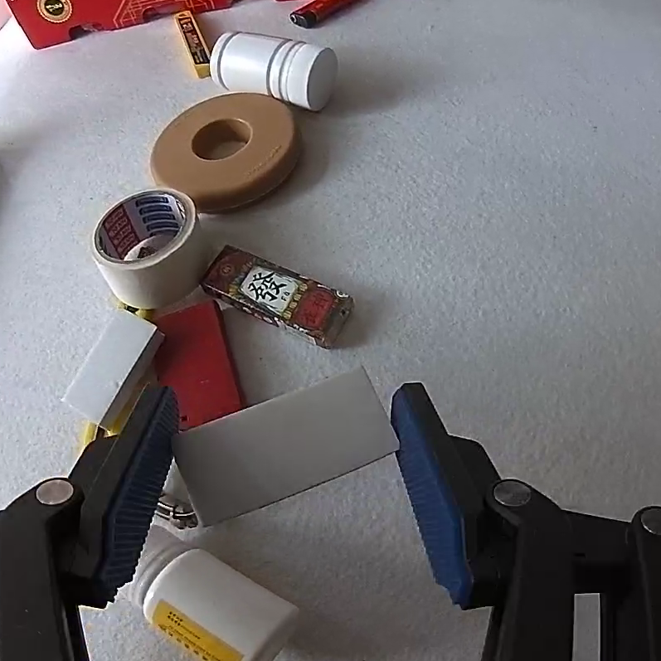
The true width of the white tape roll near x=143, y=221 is 4.7 cm.
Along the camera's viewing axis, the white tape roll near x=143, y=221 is 24.8 cm out.
